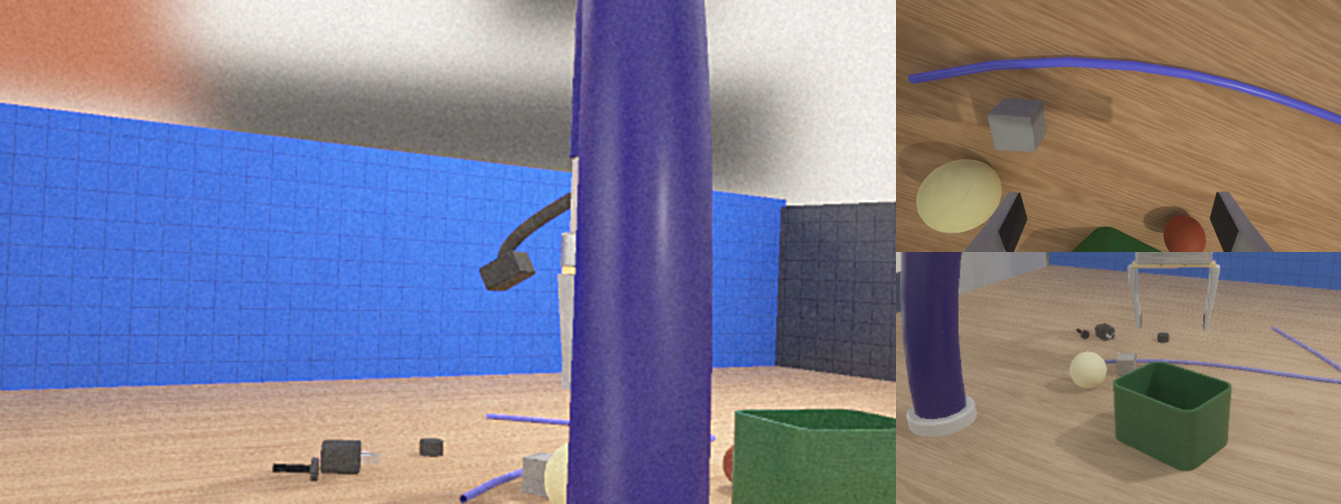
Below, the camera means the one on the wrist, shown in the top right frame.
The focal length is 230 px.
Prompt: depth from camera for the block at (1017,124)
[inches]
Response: 6.1 in.

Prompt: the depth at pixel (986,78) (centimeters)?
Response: 17.0 cm.

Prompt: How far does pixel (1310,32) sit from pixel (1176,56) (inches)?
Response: 3.5 in.

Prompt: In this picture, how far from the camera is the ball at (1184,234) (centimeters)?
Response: 20.7 cm.

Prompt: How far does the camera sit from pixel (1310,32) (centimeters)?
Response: 15.3 cm.

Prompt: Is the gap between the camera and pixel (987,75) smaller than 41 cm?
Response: Yes.

